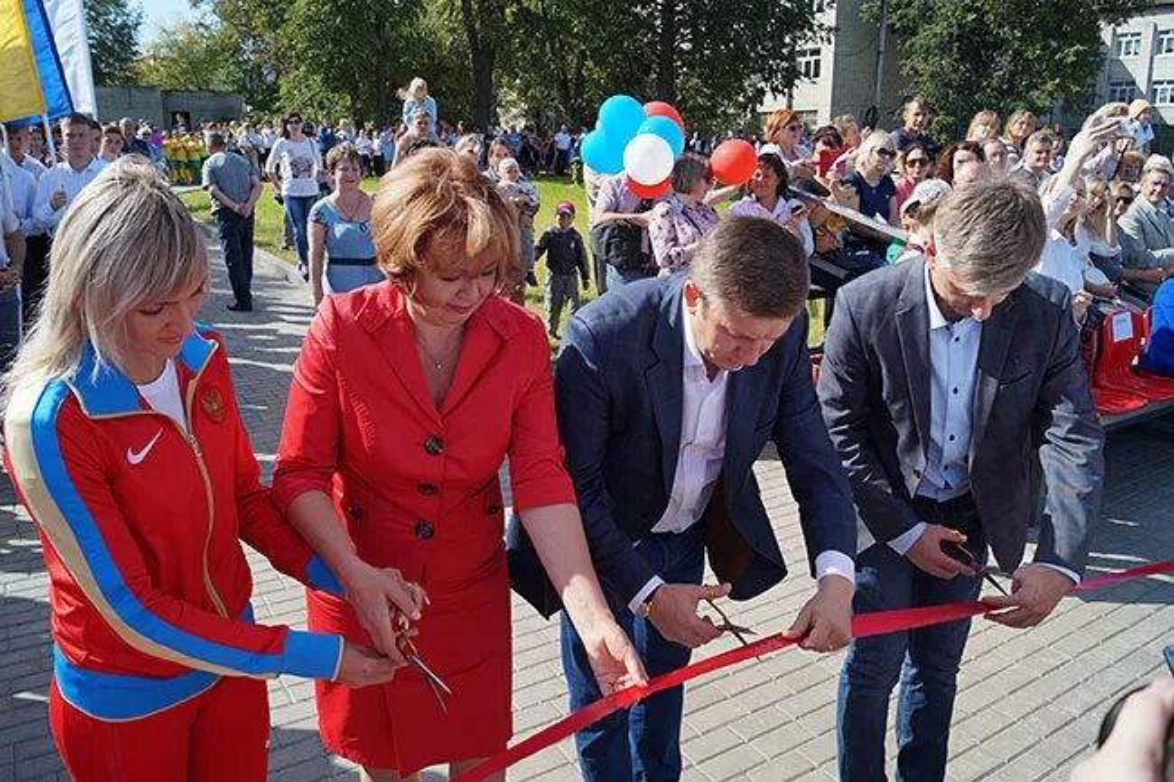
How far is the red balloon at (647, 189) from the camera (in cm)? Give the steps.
Endpoints: (625, 184), (670, 186)
Real size ≈ 34.3 cm
Size in pixels = √((670 - 625)² + (186 - 184)²) = 45 px
Focal length ≈ 940 px
Distance from the camera = focal length × real size / size in pixels = 940 × 34.3 / 45 = 716.5 cm
